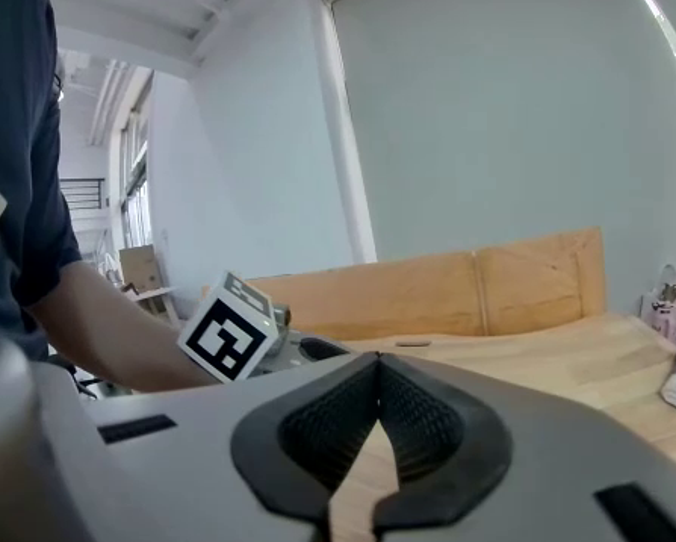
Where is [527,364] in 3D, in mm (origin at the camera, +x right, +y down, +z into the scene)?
(431, 236, 410)

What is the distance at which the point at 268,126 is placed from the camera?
3.533 feet

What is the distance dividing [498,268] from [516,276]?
6.2cm

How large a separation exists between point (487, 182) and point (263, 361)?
3.070 feet

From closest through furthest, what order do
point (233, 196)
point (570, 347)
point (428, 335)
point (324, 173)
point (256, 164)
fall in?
point (570, 347), point (428, 335), point (324, 173), point (256, 164), point (233, 196)

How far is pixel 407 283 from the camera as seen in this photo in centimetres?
74.2

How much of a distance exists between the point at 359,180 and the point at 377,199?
120mm

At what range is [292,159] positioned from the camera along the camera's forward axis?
102.4 cm

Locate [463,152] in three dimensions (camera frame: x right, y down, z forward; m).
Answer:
(0.490, -0.477, 0.746)

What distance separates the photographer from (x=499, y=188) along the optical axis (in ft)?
2.326

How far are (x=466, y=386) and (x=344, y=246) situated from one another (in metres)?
0.883

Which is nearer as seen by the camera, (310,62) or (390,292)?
(390,292)

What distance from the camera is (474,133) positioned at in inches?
27.81

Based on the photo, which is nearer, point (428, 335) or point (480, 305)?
point (480, 305)

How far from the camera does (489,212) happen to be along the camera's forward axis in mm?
753

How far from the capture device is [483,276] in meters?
0.610

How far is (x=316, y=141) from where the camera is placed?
926 millimetres

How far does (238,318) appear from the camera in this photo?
0.606 feet

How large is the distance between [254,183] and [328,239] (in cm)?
58.1

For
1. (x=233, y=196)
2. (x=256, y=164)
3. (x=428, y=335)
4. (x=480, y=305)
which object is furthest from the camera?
(x=233, y=196)

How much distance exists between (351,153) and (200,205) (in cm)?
121.6

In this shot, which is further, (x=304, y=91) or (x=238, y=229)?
(x=238, y=229)

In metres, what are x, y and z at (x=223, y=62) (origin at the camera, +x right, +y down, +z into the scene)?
(-0.909, -1.433, 1.221)
